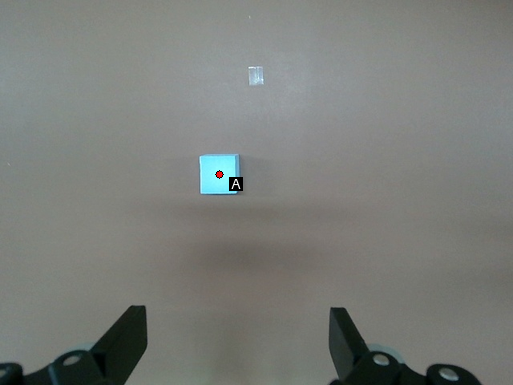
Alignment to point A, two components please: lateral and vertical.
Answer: Move the gripper 5.5 cm left and 6.7 cm up.
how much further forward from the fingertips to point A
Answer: Point A is 34.8 cm ahead.
